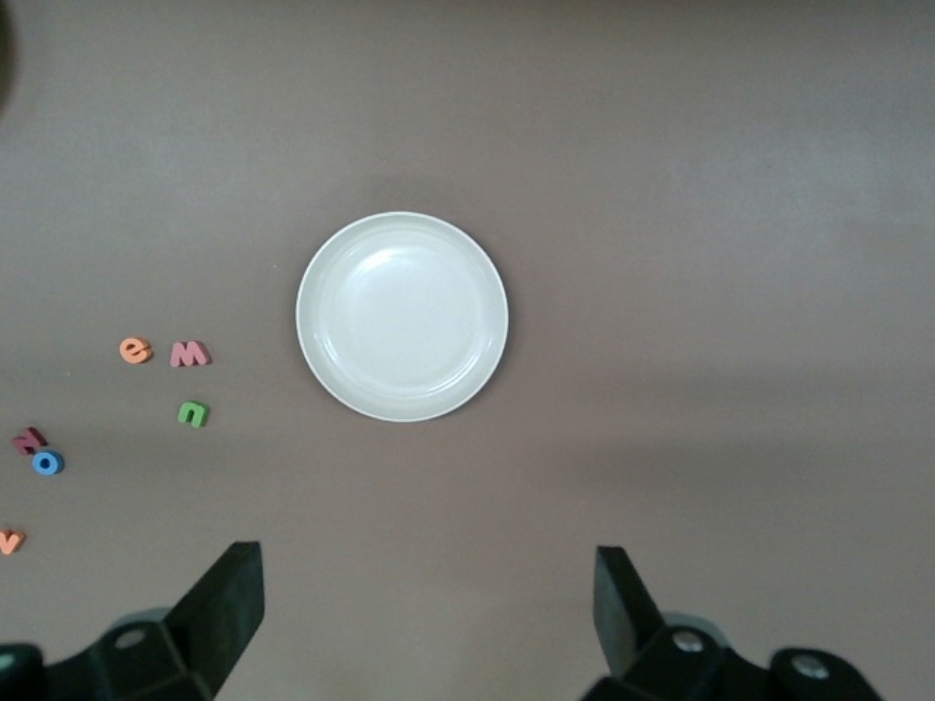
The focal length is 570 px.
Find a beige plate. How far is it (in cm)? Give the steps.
Location: (402, 316)
Edge pixels: (295, 316), (509, 316)
Apparent size = 509 − 295 = 214 px
True size ≈ 20.0 cm
Depth = focal length × true size ÷ apparent size = 570 × 20.0 ÷ 214 = 53.3 cm
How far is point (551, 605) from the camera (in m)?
0.608
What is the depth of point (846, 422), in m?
0.574
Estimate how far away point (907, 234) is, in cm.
54.1
